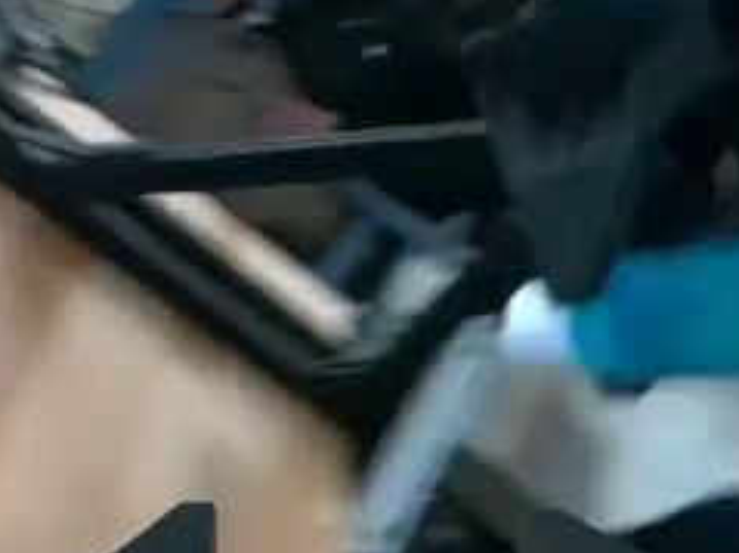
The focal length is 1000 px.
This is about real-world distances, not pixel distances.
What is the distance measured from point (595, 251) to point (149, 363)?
0.31 metres

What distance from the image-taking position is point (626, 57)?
10.80 inches

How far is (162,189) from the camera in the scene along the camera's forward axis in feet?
1.82

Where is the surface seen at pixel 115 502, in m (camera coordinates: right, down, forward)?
(-0.107, 0.094, 0.405)

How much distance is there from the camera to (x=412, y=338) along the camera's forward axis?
573 mm

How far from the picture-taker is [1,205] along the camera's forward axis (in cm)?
52.1

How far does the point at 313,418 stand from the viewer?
59.7 cm

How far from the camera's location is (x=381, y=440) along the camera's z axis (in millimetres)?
586

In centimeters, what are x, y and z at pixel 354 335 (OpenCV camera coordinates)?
(-1.1, 3.8, 63.2)

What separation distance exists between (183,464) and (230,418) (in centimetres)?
6.8

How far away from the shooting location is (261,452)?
523mm

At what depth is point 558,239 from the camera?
26.0 centimetres

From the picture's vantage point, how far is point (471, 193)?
568mm

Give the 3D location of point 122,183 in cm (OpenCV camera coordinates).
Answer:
(-13.7, -5.1, 54.9)

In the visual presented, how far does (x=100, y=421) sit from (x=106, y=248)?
143 mm
